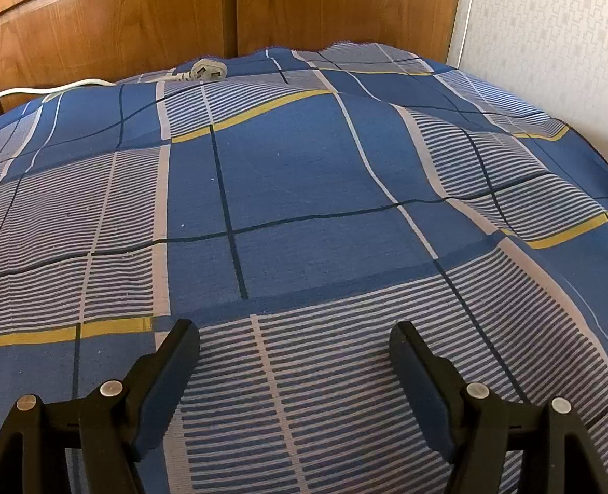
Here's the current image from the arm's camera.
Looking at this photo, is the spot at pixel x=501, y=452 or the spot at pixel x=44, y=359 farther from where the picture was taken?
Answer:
the spot at pixel x=44, y=359
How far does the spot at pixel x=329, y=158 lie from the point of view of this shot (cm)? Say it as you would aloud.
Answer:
twenty-one centimetres
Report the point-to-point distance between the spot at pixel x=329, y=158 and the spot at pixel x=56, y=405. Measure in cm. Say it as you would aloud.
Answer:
twenty centimetres
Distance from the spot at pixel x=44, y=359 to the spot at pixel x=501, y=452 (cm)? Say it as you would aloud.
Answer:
sixteen centimetres
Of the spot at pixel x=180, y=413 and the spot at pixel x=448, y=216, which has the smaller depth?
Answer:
the spot at pixel x=180, y=413
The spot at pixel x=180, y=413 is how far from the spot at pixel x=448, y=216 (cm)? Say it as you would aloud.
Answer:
seventeen centimetres
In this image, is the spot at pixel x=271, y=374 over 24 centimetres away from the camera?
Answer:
no
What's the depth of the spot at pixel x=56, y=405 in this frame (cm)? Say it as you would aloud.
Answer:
six centimetres
